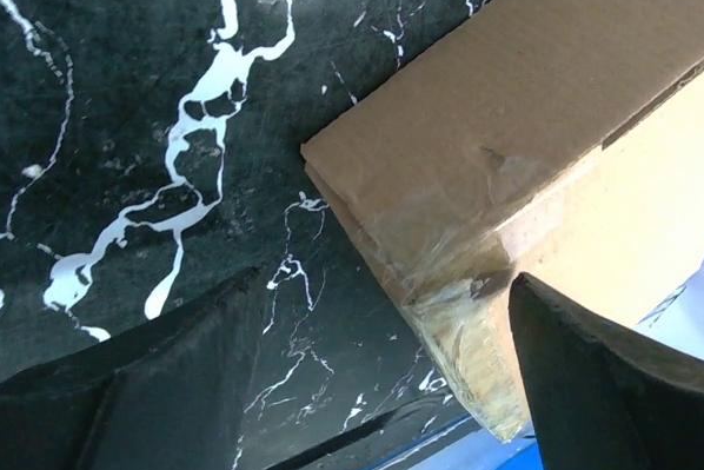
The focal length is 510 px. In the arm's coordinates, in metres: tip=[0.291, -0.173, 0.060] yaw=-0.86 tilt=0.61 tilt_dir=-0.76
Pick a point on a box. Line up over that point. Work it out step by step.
Box: pixel (550, 153)
Where the gripper would land: (385, 278)
Error right in the picture ≈ 0.040 m
Error up in the picture ≈ 0.039 m
Picture right, in the arm's axes = (cos(yaw), sin(yaw)) = (cos(-0.86), sin(-0.86)) = (0.652, -0.758)
Picture up, in the arm's axes = (-sin(yaw), cos(yaw)) = (0.758, 0.652)
Move = error right * picture right + error up * picture up = 0.040 * (0.652, -0.758) + 0.039 * (0.758, 0.652) = (0.056, -0.005) m
Goal = tip + move = (0.291, -0.173) + (0.056, -0.005) = (0.347, -0.178) m
Distance to move = sqrt(0.056^2 + (-0.005)^2) = 0.056 m
Already lined up (within 0.02 m)? 0.056 >= 0.02, so no
